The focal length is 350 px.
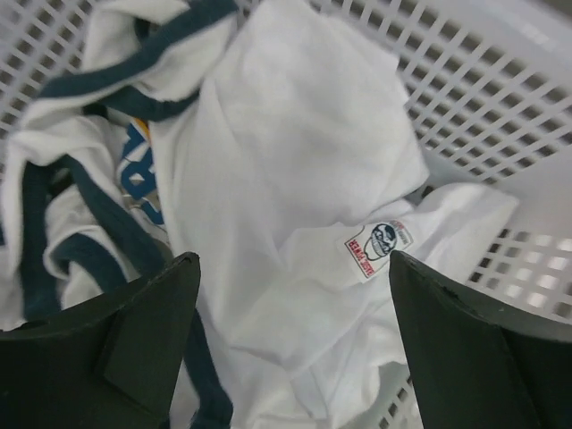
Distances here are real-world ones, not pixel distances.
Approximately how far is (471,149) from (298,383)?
175 millimetres

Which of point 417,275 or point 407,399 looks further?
point 407,399

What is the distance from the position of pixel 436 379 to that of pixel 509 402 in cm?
3.5

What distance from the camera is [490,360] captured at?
71 mm

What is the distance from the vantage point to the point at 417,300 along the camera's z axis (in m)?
0.114

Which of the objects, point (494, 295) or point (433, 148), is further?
point (433, 148)

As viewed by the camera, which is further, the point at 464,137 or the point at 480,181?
the point at 480,181

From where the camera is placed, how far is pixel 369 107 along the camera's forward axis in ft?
0.711

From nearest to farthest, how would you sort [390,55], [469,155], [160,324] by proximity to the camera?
[160,324]
[390,55]
[469,155]

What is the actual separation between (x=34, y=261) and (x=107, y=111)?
0.108 m

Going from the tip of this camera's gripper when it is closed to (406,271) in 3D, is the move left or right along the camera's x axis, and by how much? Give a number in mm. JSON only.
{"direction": "right", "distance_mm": 41}

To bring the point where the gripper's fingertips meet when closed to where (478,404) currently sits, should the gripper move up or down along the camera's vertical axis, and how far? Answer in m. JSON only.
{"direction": "down", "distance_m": 0.023}

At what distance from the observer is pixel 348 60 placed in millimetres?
197

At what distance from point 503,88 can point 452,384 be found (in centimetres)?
13.6

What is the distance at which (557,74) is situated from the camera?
5.60 inches

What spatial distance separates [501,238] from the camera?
0.699 feet

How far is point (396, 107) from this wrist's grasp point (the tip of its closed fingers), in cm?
11.8

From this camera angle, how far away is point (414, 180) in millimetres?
235

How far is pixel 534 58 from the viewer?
0.143 meters

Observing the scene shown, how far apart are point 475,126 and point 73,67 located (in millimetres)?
252

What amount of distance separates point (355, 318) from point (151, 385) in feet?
0.489

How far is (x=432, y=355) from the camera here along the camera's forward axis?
10.2cm

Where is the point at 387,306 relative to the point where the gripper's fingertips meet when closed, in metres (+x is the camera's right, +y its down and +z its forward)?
(0.062, 0.040, 0.078)

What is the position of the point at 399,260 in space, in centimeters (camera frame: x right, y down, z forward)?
(4.2, 1.7, 13.4)

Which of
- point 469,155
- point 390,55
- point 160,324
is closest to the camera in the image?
point 160,324

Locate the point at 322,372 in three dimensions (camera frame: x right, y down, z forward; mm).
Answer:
(20, 98, 216)

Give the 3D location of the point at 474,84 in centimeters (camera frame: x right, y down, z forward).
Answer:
(8.8, -6.3, 16.6)
